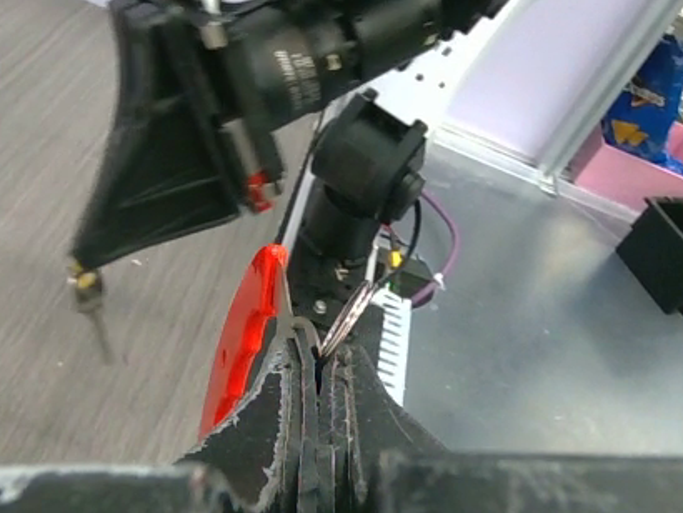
**Question:** How much depth separates the point at (428, 252) from the point at (457, 165), in mm? Use a full sentence.
**Answer:** The difference in camera distance, the point at (457, 165) minus the point at (428, 252), is 139 mm.

**Question:** how far apart the point at (428, 252) and the point at (322, 312)
(in mm) Use a full sentence.
**Answer:** Between the point at (428, 252) and the point at (322, 312), the distance is 169 mm.

**Question:** If I'm looking through this camera, how far away is the point at (264, 230), in mm? Use a full sentence.
**Answer:** From the viewpoint of this photo, the point at (264, 230) is 596 mm away.

**Question:** Of the two, the point at (365, 165) and the point at (608, 295), which is closest to the camera? Use a full sentence.
**Answer:** The point at (365, 165) and the point at (608, 295) differ in depth, and the closer of them is the point at (365, 165).

